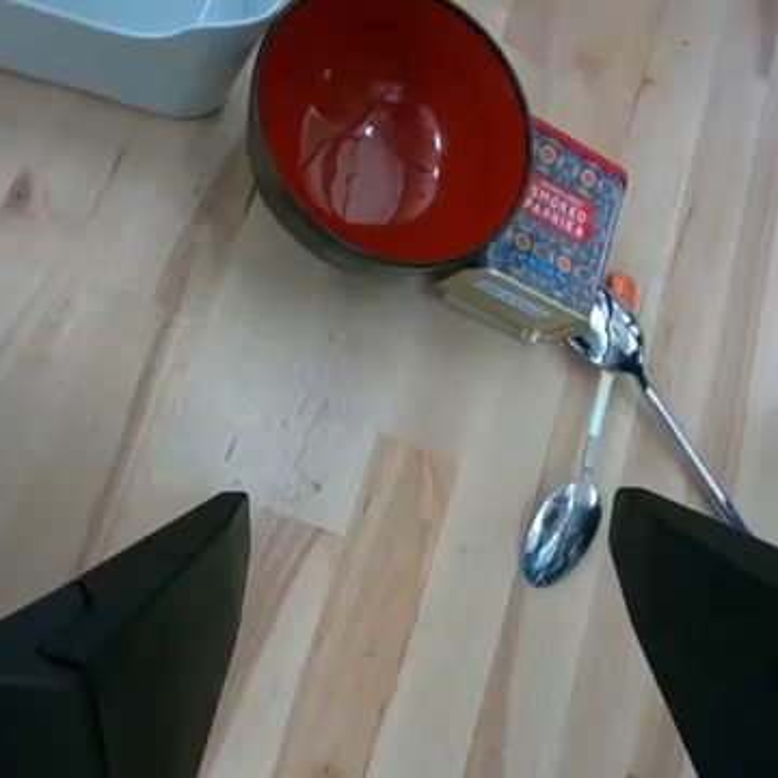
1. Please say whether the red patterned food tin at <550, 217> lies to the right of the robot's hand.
yes
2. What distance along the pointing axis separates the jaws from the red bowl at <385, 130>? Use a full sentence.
The approach depth from the fingertips to the red bowl at <385, 130> is about 21.7 centimeters.
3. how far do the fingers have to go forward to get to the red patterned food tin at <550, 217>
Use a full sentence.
The forward distance from the fingertips along the tool axis to the red patterned food tin at <550, 217> is 22.0 centimeters.
